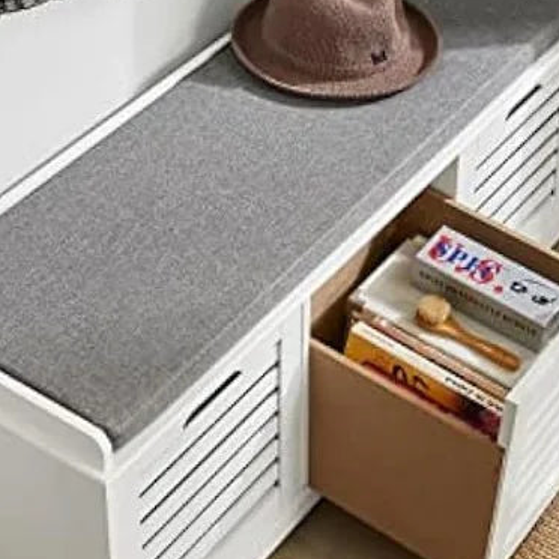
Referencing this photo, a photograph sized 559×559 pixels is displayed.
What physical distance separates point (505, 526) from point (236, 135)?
0.53m

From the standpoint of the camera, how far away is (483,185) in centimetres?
238

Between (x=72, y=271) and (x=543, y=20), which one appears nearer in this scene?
(x=72, y=271)

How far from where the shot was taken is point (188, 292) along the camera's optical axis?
2.00 meters

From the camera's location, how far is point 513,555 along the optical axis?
2.28 meters

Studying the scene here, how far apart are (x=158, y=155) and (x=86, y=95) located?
0.11 metres

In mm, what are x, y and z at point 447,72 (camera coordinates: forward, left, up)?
(2316, -196, 242)

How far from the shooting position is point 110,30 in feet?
7.18

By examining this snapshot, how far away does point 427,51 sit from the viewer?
2.34 m

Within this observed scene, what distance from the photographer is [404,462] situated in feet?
7.01

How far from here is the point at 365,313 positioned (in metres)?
2.16

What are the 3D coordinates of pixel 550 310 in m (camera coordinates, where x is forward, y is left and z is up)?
(2.15, -0.30, -0.03)

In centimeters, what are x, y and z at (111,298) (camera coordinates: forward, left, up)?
(199, 17, -2)

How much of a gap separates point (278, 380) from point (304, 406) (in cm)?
9

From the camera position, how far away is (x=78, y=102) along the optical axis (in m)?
2.19

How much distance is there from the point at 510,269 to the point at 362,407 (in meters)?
0.23

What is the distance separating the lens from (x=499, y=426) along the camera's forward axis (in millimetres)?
2052

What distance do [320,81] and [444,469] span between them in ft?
1.58

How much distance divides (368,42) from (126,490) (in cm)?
65

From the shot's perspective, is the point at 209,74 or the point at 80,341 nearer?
the point at 80,341
